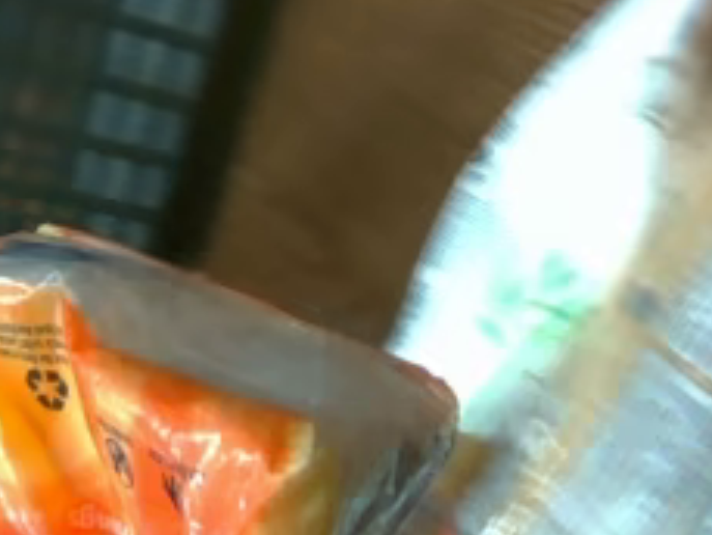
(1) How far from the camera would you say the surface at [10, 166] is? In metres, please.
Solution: Roughly 0.578 metres from the viewpoint.
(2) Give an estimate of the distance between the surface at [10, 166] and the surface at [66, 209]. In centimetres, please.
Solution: Straight line: 4.5 centimetres.
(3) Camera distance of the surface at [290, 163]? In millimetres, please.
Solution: About 577 millimetres.
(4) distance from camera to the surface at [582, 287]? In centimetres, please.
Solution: About 32.9 centimetres from the camera.
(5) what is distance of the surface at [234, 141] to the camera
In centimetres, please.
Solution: I'd say 65.0 centimetres.
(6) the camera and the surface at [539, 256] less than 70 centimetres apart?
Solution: yes
